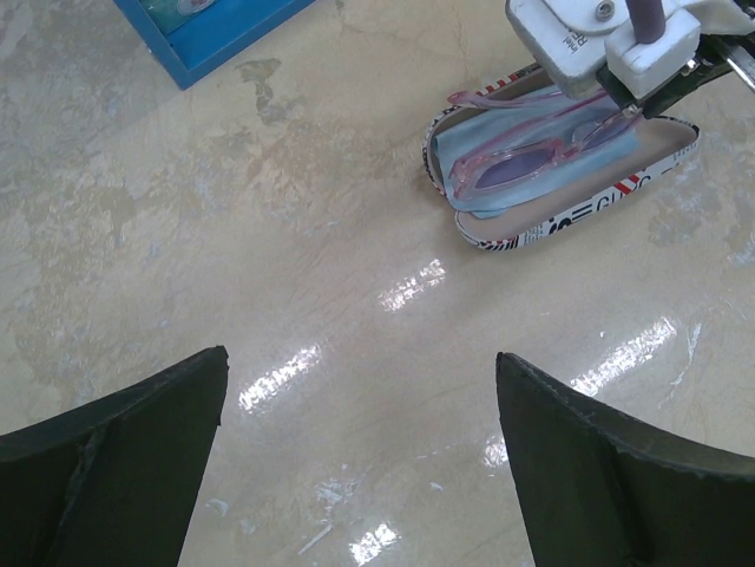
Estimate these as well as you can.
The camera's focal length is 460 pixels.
[request] how far the light blue cloth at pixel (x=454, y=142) from gripper fingers
[1] 13.8 inches [2] 7.4 inches [3] 4.0 inches
[reply] 2
